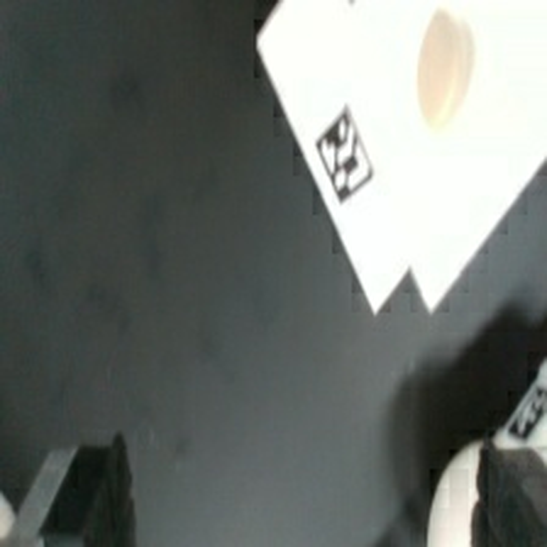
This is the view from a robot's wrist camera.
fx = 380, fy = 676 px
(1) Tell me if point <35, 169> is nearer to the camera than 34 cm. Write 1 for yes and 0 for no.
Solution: 1
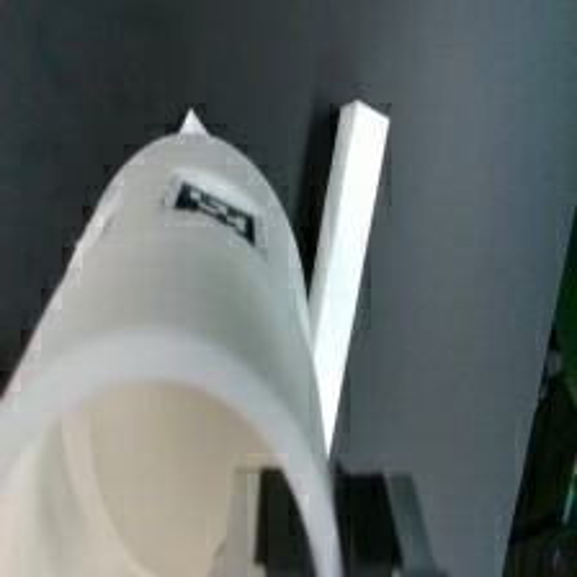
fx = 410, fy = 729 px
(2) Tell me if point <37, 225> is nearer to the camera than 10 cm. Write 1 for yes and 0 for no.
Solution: 0
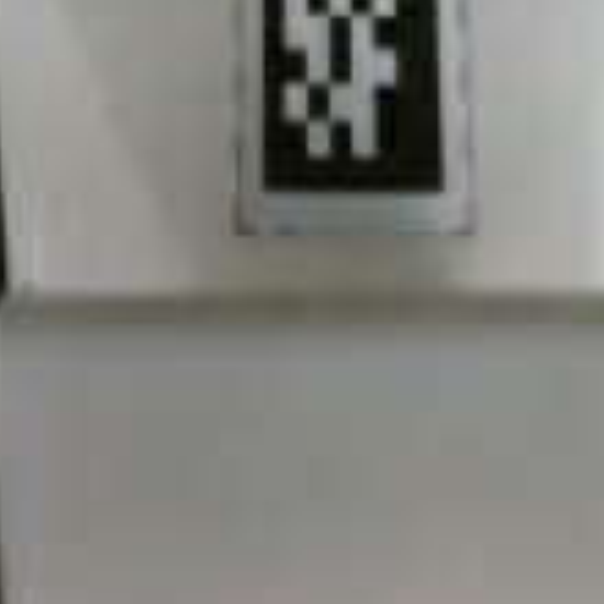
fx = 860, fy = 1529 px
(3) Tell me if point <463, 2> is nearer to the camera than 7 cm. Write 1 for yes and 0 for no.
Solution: 0
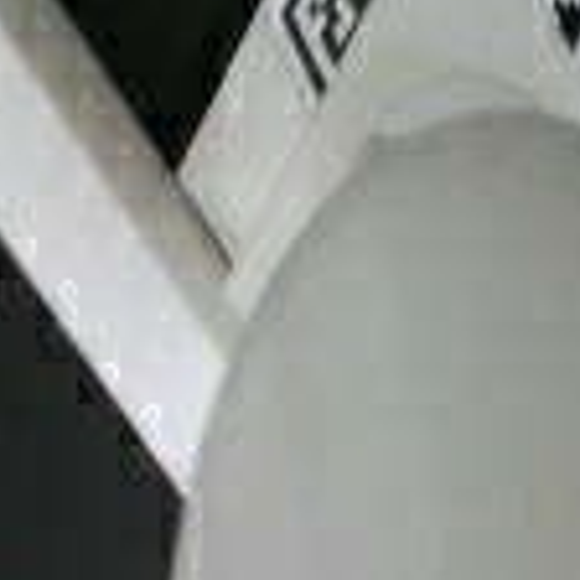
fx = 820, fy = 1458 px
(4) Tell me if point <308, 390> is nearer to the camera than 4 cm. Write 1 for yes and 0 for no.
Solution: 0
